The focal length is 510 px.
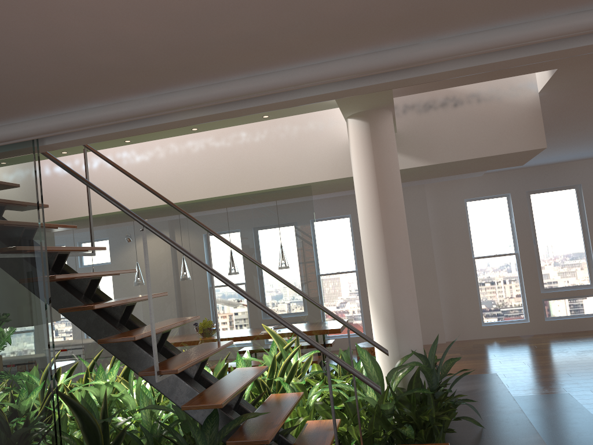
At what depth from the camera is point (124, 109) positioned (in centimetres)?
209

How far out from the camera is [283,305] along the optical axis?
4538 mm

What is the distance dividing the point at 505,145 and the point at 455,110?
1.59ft

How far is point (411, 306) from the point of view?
3.41 meters

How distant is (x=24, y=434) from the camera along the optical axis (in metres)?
2.23

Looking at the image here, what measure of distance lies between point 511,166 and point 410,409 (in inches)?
106

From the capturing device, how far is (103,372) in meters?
3.79

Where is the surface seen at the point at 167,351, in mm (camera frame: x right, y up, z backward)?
(-712, -712, -2839)

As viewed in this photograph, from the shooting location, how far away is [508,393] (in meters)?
4.11

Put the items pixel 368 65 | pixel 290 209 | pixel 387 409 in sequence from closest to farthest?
pixel 368 65
pixel 387 409
pixel 290 209

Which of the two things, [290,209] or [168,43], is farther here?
[290,209]

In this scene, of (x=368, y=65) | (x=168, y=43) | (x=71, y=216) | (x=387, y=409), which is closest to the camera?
(x=168, y=43)

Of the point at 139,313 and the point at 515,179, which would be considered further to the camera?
the point at 515,179

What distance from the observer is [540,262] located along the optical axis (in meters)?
8.41

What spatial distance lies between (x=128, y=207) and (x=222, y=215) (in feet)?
2.86

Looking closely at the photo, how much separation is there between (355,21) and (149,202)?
346 cm

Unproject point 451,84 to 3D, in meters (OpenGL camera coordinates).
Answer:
(1.08, 0.96, -3.56)

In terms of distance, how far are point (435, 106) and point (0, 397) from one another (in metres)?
3.56

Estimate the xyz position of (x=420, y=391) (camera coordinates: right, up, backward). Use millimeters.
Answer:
(733, -1000, -3031)

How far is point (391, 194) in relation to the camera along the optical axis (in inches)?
136

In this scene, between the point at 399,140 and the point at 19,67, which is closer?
the point at 19,67

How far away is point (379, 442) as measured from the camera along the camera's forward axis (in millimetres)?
3024

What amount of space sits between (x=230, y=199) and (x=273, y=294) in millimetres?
940
